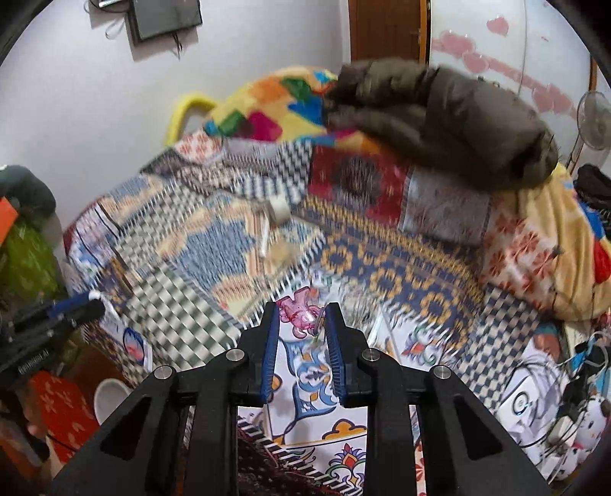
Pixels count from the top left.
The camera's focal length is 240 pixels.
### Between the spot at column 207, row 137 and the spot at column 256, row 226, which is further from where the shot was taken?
the spot at column 207, row 137

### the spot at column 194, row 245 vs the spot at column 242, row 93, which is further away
the spot at column 242, row 93

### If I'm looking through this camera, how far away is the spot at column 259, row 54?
about 122.9 centimeters

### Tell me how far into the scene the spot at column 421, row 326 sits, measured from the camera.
about 23.4 centimeters

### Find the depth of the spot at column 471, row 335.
about 24.7 centimeters

